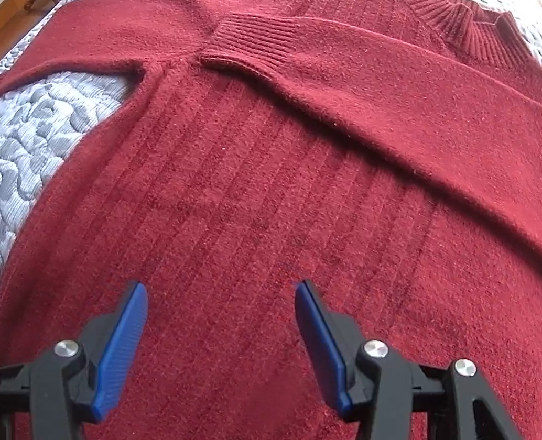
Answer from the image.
**Question:** Tell me the distance between point <142, 147> and point <80, 110>. Measure in cm.
**Answer:** 7.2 cm

**Question:** Estimate depth: the grey quilted bed at <10, 159>. Measure in cm.
**Answer:** 18.4 cm

**Question:** Could you estimate how far the dark red knit sweater at <271, 206> is from the camera (cm)?
**Answer:** 19.8 cm

